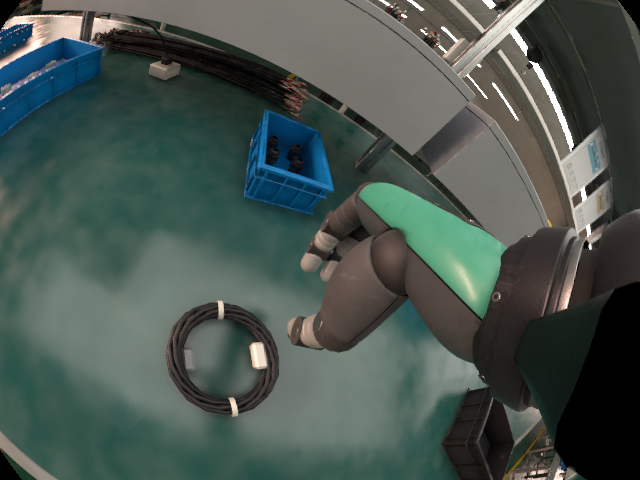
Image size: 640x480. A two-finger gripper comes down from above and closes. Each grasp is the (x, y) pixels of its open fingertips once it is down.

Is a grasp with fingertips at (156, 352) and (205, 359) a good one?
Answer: Yes

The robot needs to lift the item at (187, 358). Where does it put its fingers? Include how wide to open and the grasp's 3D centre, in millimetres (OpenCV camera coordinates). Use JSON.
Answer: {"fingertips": [[206, 295], [215, 330]], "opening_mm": 46, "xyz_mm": [-137, 91, 257]}

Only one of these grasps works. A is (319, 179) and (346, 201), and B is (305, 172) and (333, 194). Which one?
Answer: B

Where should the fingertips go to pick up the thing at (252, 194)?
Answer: [[244, 148], [270, 156]]

